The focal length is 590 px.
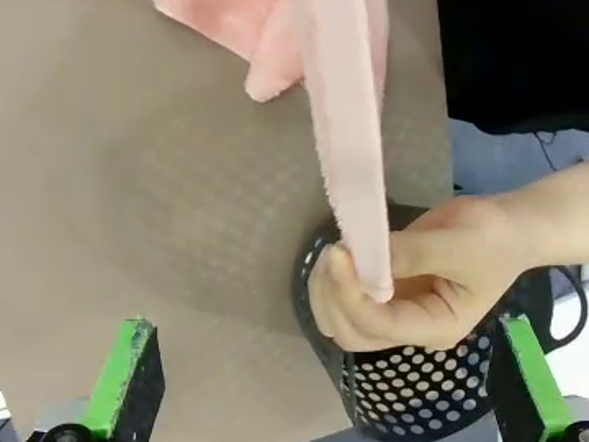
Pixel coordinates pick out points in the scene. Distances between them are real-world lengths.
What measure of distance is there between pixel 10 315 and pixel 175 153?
0.850 ft

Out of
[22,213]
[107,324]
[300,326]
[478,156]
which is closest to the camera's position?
[22,213]

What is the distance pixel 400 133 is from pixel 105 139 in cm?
34.7

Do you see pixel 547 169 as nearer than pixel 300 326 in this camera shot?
No

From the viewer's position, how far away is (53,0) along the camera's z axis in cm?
54.3

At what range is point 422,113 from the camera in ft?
2.339

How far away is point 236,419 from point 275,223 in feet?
0.843

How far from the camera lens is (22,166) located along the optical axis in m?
0.571

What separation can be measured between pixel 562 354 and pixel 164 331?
2.113ft

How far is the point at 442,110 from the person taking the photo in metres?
0.722

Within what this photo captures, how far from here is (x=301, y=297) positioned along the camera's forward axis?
67.7 centimetres

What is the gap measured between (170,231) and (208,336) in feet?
0.440

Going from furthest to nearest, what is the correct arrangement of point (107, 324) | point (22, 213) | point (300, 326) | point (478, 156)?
point (478, 156), point (300, 326), point (107, 324), point (22, 213)

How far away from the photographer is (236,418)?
718 millimetres

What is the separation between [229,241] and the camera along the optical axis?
665mm

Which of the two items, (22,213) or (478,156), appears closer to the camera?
(22,213)

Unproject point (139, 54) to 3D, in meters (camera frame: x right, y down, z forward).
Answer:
(-0.162, -0.171, 0.587)

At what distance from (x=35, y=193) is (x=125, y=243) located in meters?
0.111

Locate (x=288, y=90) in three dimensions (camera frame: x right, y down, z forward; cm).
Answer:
(-0.7, -14.4, 64.8)

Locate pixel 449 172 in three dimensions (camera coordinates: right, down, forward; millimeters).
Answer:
(199, -61, 744)

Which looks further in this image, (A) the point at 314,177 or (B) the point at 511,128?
(B) the point at 511,128

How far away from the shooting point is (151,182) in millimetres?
621

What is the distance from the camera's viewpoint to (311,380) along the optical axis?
0.743 metres
